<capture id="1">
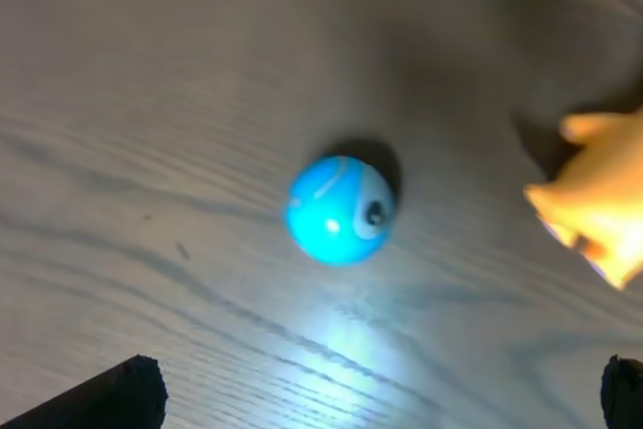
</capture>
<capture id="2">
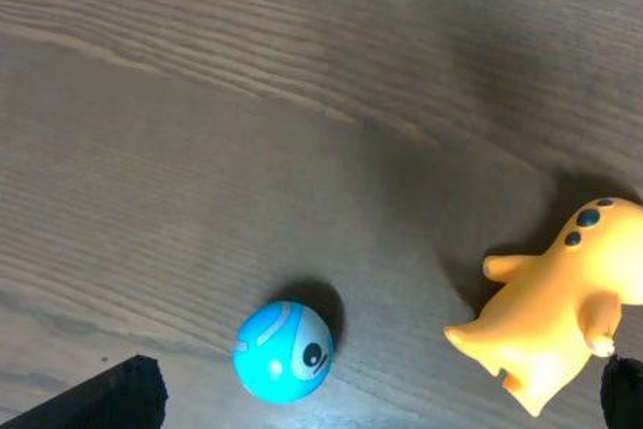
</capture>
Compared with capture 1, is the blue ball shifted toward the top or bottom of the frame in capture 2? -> bottom
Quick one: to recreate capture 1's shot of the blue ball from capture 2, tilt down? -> yes
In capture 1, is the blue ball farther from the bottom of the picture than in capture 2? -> yes
